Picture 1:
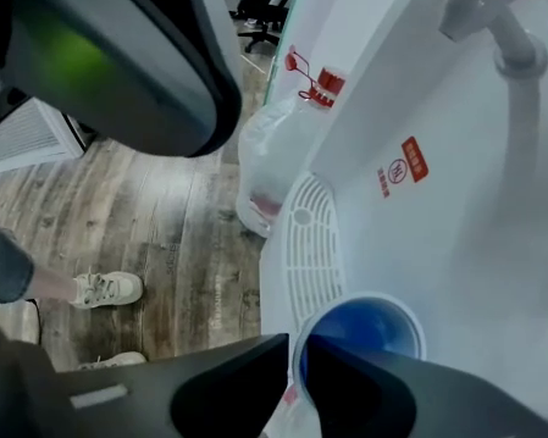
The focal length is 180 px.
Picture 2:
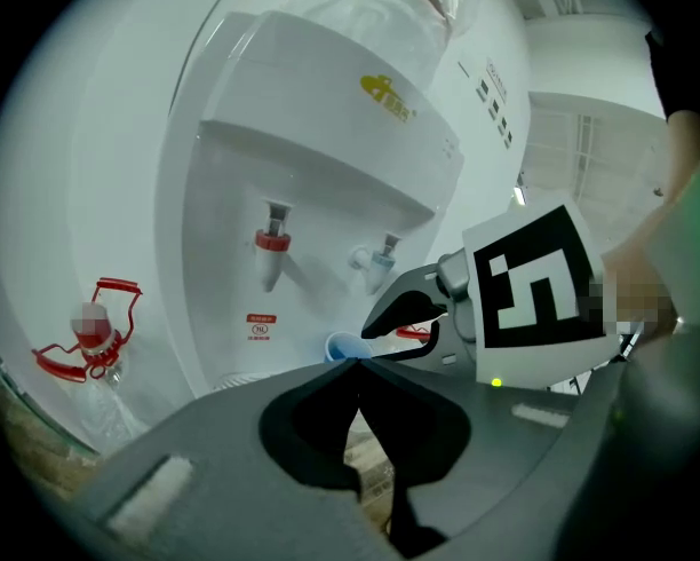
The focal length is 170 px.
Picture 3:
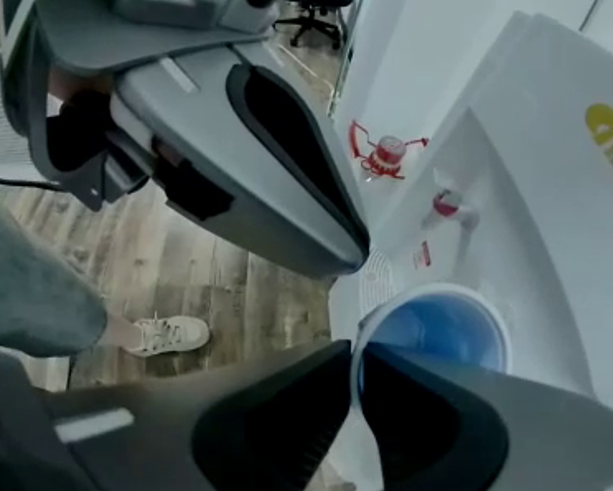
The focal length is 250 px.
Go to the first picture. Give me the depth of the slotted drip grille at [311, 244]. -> 18.1 cm
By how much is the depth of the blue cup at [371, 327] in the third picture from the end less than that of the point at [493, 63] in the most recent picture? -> 2.6 cm
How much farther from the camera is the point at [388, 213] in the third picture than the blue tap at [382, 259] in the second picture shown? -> 18.8 cm
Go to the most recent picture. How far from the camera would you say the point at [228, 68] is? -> 7.3 cm
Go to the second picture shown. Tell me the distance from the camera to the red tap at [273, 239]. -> 10.7 cm
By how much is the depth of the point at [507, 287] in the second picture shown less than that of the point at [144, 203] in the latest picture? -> 84.3 cm
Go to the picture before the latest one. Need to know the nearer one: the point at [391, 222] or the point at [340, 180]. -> the point at [340, 180]
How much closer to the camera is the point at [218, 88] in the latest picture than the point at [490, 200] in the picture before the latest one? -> 62.1 cm
